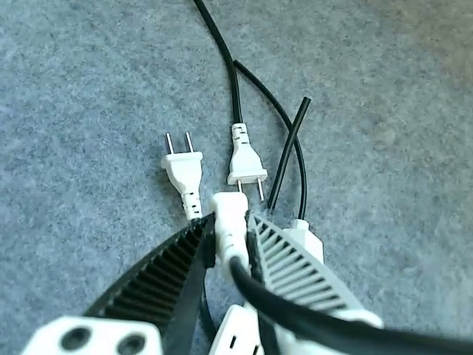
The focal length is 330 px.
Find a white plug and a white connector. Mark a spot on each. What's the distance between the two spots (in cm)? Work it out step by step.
White plug: at (229, 206), depth ~ 12.9 cm
White connector: at (182, 166), depth ~ 19.6 cm
Gap in the image plane ~ 3.4 cm
Depth gap = 19.6 - 12.9 = 6.7 cm
Distance = sqrt(gap in the image plane**2 + depth gap**2) = sqrt(3.4**2 + 6.7**2) = 7.5 cm
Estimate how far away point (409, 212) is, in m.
0.243
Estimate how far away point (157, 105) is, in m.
0.215
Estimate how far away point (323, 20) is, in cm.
27.6
